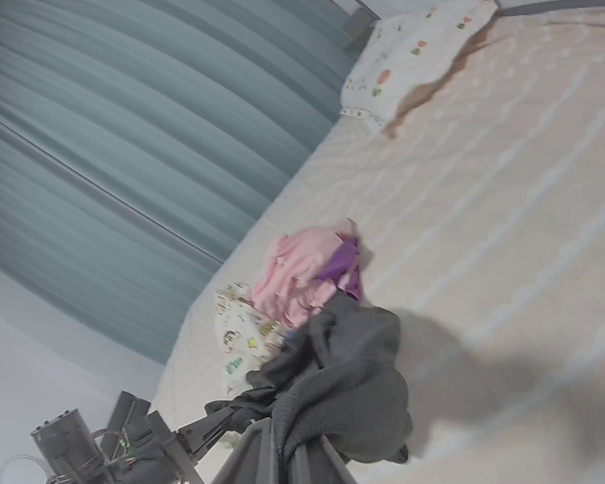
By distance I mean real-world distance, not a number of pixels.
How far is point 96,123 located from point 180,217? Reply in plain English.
Measured point to point, point 96,123 and point 180,217 are 0.84 metres apart.

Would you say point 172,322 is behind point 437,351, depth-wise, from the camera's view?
yes

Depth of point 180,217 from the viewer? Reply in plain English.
The z-distance from the camera to point 180,217 is 1.74 metres.

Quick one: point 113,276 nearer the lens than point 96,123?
no

